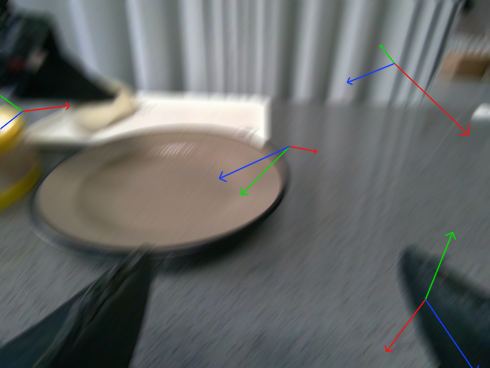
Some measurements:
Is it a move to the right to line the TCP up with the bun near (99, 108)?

no

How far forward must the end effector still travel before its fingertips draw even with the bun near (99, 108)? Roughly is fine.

approx. 21 cm

